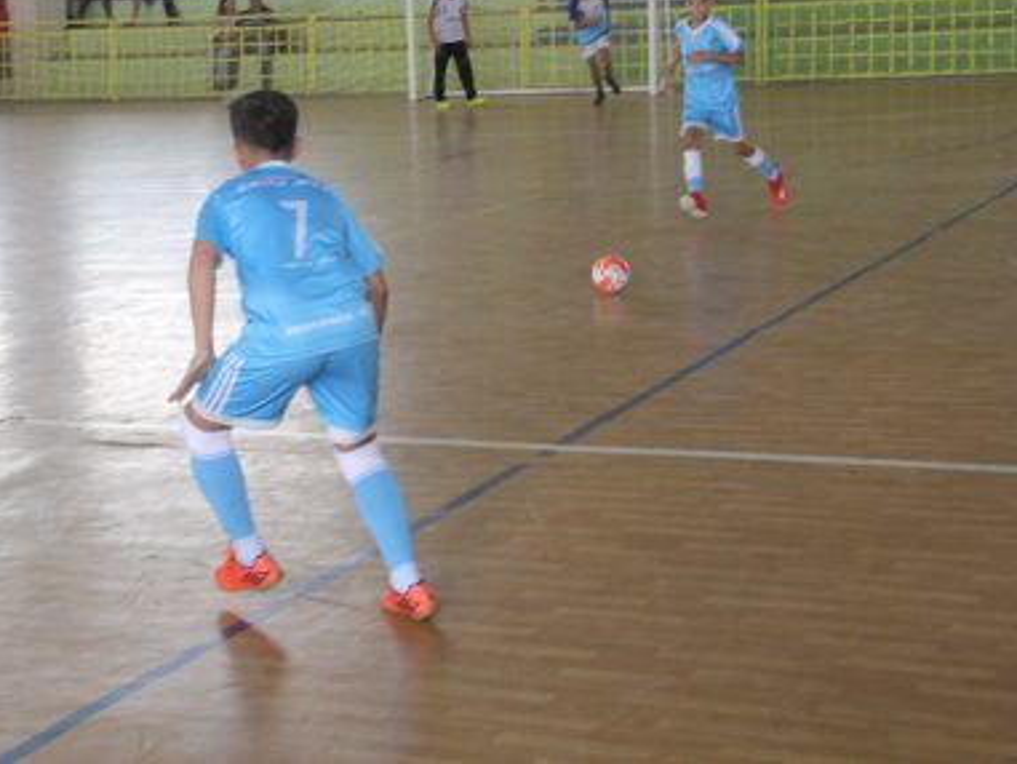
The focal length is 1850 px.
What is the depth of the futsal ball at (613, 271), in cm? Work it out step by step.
Endpoints: (590, 273), (631, 273)
True size ≈ 23.0 cm
Size in the image = 631 - 590 = 41 px
Depth = focal length × true size / size in the image = 1850 × 23.0 / 41 = 1037.8 cm
